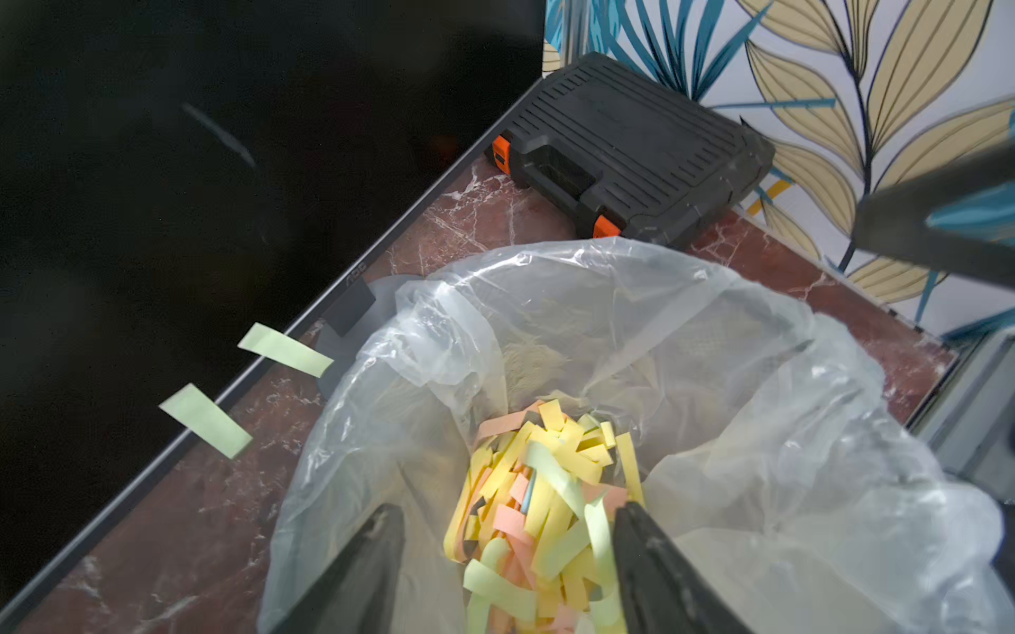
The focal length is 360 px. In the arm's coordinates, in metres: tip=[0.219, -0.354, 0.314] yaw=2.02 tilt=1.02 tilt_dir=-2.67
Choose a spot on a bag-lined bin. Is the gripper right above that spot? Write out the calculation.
Bag-lined bin: at (714, 384)
Going straight down, the gripper lands at: (518, 538)
Offset right in the picture ~ 0.112 m
Offset up in the picture ~ 0.065 m
Picture right, in the arm's axes = (cos(yaw), sin(yaw)) = (cos(2.02), sin(2.02)) = (-0.434, 0.901)
Picture up, in the arm's axes = (-sin(yaw), cos(yaw)) = (-0.901, -0.434)
Move = offset right * picture right + offset up * picture up = 0.112 * (-0.434, 0.901) + 0.065 * (-0.901, -0.434) = (-0.107, 0.073) m
Goal = tip + move = (0.219, -0.354) + (-0.107, 0.073) = (0.112, -0.281) m
Length of the move = sqrt((-0.107)**2 + 0.073**2) = 0.130 m
Lined up (within 0.02 m)? 0.130 >= 0.02, so no
